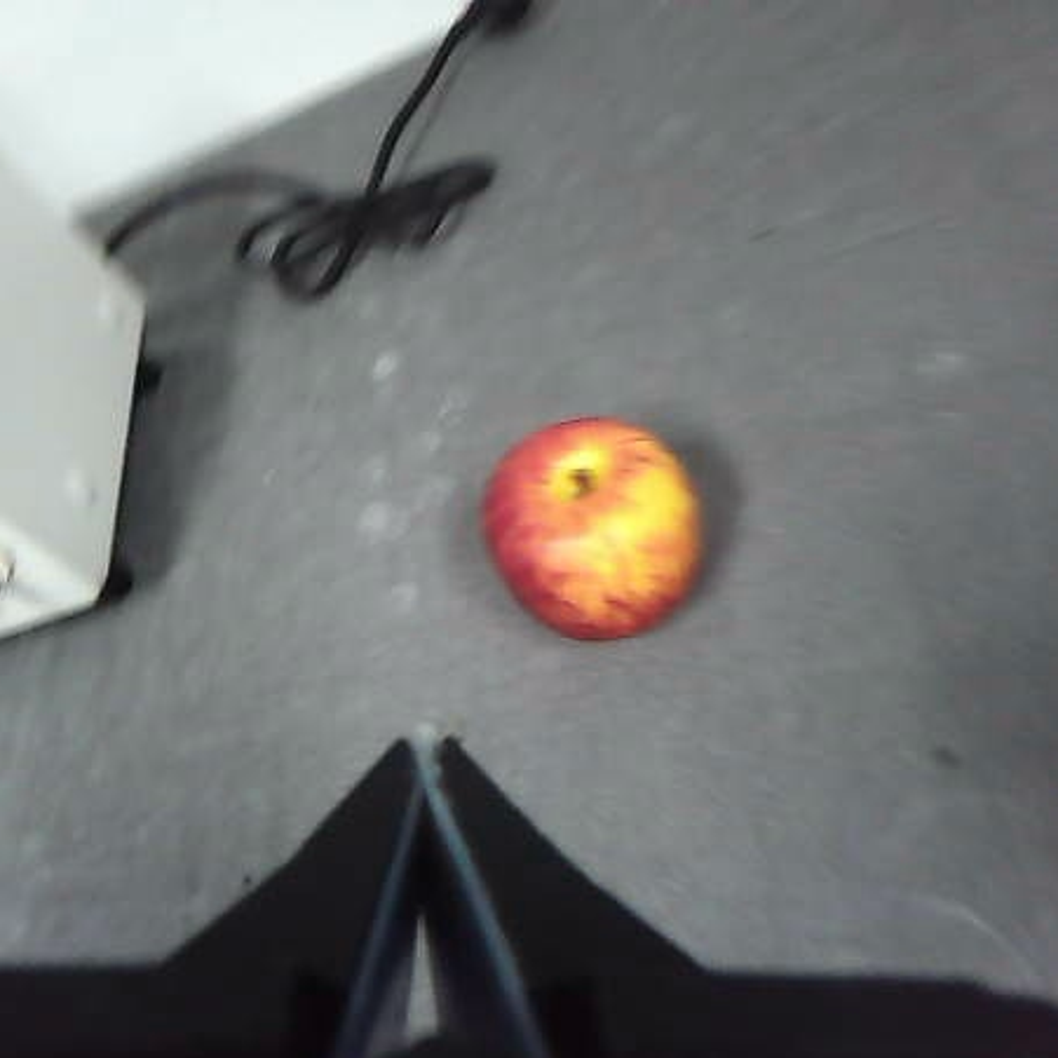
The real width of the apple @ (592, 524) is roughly 0.074 m.
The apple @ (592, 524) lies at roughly 0.352 m from the camera.
